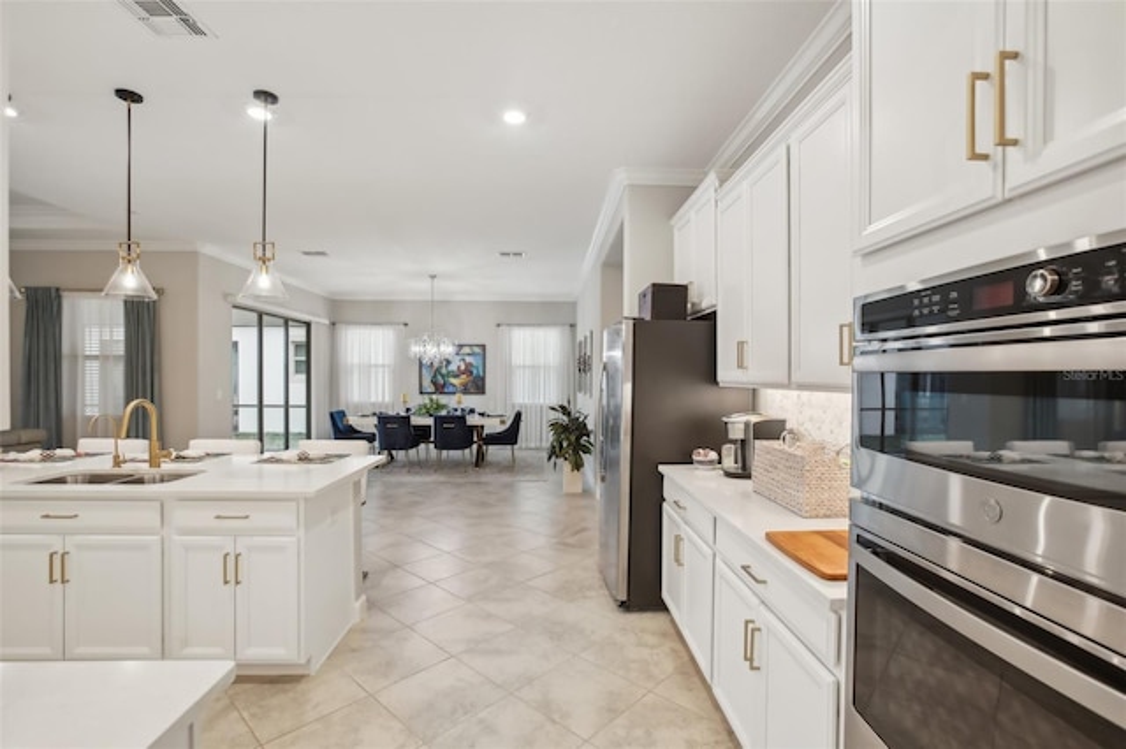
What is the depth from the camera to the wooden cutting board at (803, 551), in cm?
158.0
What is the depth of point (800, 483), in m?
2.086
